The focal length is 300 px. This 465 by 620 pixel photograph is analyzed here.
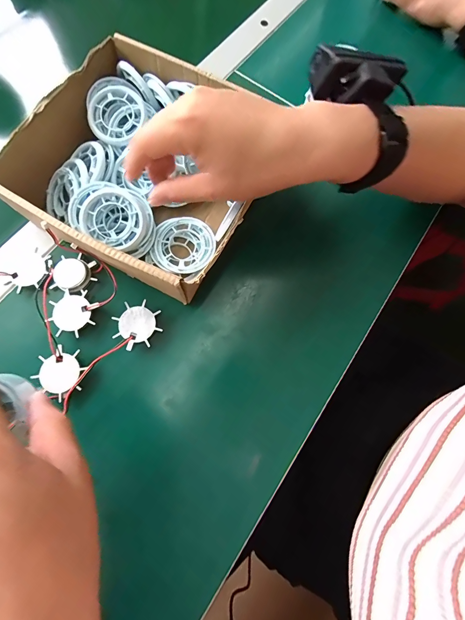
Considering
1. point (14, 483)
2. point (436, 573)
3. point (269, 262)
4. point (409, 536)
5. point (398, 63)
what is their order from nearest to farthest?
point (14, 483) → point (436, 573) → point (409, 536) → point (398, 63) → point (269, 262)

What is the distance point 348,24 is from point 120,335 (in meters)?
0.58

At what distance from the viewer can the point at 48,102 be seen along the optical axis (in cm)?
25.3

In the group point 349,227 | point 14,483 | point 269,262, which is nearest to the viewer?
point 14,483

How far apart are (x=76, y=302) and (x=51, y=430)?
14.2 centimetres

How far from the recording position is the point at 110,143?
0.923 ft

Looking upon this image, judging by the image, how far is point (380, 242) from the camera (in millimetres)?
353

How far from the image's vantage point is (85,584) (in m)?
0.12

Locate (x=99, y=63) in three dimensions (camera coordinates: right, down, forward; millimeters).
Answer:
(-131, -245, 274)

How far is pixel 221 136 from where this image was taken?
0.18 m

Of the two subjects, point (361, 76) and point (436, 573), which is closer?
point (436, 573)

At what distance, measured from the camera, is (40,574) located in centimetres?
11.0

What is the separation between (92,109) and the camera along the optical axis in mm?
275

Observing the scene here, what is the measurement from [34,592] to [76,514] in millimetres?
28

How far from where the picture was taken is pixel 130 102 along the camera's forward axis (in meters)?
0.28

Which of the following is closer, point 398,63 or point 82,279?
point 398,63

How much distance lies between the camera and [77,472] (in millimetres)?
149

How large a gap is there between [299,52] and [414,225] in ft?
1.34

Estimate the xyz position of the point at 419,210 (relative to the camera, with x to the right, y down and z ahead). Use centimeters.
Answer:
(19.3, -10.6, 30.7)

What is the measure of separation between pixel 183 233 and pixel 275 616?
0.62 meters

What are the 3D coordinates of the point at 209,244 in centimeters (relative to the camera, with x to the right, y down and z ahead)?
(-2.3, -6.7, 28.7)

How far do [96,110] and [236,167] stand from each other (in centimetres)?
18.8

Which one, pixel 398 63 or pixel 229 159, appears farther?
pixel 398 63
